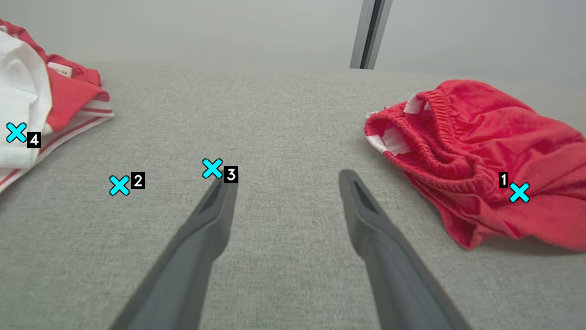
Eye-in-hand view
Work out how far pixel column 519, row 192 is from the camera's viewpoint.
It's roughly 16.2 cm from the lens.
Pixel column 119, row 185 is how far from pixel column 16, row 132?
It comes to 8.9 cm.
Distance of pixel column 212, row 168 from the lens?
The depth is 21.0 cm.
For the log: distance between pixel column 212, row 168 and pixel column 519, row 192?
21.2 cm or so.
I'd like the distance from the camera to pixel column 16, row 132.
Roughly 19.0 cm.
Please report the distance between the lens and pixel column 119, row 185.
Its depth is about 19.3 cm.
